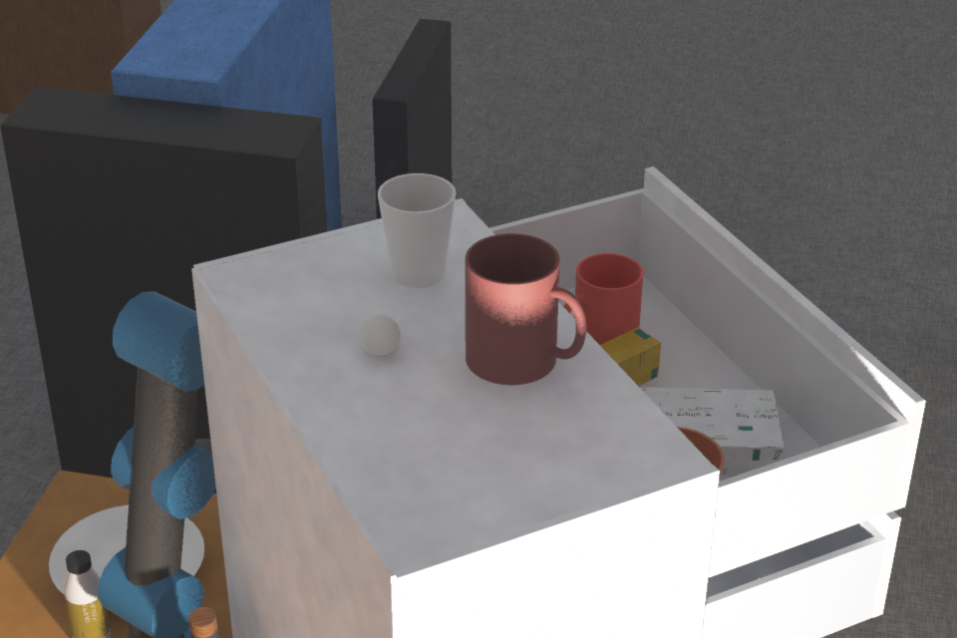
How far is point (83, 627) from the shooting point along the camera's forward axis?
211.4 centimetres

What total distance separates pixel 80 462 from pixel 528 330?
2.287 m

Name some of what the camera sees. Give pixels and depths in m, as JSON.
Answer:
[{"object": "mug", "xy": [515, 311], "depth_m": 1.560}]

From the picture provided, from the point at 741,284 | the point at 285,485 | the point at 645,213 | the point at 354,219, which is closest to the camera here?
the point at 285,485

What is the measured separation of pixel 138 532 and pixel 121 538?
14.06 inches

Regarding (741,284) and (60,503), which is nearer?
(741,284)

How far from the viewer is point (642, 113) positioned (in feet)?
16.744

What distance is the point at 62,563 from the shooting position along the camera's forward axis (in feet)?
7.368

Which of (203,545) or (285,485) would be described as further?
(203,545)

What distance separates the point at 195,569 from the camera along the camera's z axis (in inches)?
87.70

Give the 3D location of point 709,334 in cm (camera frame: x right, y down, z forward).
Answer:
(26.1, 1.8, 191.7)

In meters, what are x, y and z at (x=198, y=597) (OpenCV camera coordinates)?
(-0.336, 0.335, 2.034)

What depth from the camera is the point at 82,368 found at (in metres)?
3.499

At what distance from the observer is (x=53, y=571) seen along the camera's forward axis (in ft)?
7.300

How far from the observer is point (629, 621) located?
156.0 cm

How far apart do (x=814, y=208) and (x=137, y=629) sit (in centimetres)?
301.7

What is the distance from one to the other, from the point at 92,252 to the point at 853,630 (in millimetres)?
1671

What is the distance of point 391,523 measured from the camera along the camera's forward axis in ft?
4.745
